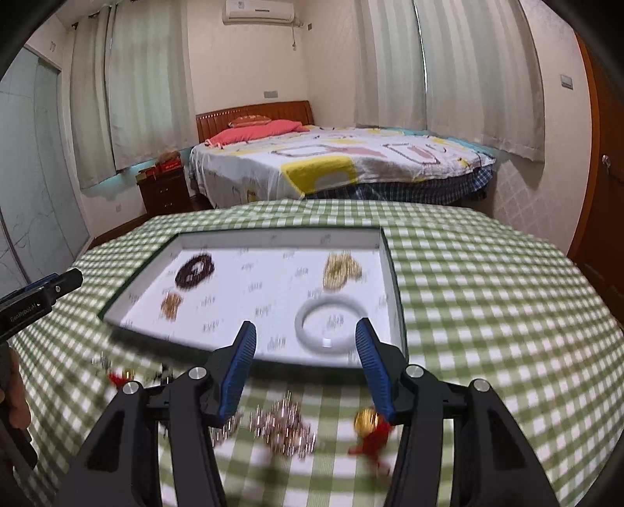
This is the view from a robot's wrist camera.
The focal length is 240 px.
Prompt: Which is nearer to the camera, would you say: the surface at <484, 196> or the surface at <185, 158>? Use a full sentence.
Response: Between the surface at <484, 196> and the surface at <185, 158>, the one that comes first in depth is the surface at <484, 196>.

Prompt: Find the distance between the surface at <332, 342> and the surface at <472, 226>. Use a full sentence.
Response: In the real scene, the surface at <332, 342> and the surface at <472, 226> are separated by 38.3cm, point to point.

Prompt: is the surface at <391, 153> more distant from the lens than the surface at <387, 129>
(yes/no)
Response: no

